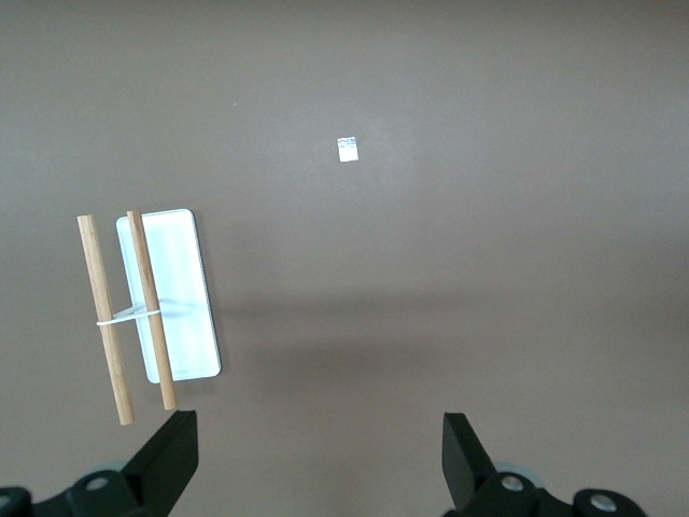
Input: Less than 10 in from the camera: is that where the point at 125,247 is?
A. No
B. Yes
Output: A.
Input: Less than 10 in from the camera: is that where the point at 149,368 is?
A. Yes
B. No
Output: B.
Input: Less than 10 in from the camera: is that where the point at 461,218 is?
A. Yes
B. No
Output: B.
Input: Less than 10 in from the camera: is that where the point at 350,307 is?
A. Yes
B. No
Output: B.
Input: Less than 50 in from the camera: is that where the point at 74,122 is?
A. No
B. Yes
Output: B.
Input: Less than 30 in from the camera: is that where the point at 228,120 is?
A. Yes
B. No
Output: A.
